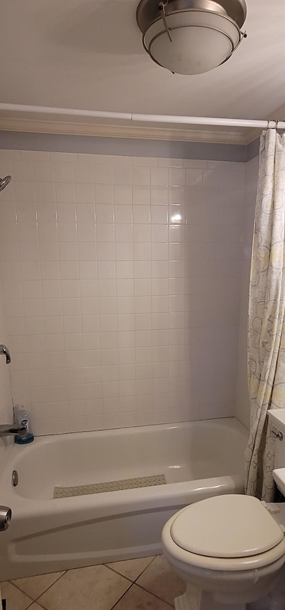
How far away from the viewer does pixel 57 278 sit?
7.27 ft

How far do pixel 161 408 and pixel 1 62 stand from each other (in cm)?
201

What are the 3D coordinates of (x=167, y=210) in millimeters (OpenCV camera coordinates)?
(160, -578, 2274)

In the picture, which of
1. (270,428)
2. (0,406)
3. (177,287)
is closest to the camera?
(270,428)

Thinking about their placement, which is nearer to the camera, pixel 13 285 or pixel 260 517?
pixel 260 517

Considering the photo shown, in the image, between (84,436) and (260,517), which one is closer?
(260,517)

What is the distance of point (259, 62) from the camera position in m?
1.43

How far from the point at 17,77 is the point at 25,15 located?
0.44 m

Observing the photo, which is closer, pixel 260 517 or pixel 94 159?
pixel 260 517

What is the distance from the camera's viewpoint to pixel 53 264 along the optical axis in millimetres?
2203

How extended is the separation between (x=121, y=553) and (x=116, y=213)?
1.85m

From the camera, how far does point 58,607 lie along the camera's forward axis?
152 centimetres

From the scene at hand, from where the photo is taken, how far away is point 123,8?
1.15 meters

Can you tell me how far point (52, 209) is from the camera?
7.12 feet

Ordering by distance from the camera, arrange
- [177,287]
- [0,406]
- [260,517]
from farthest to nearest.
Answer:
[177,287]
[0,406]
[260,517]

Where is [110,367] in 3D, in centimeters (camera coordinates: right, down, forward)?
(-20, 41, 234)

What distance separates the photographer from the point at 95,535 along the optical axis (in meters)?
1.72

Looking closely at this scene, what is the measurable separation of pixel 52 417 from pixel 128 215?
1.36 metres

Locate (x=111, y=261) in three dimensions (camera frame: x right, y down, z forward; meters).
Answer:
(-0.18, -0.26, 2.25)

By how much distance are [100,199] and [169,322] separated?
0.86 meters

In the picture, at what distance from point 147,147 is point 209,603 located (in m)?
2.27

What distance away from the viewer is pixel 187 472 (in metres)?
2.36

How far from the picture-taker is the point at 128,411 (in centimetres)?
240
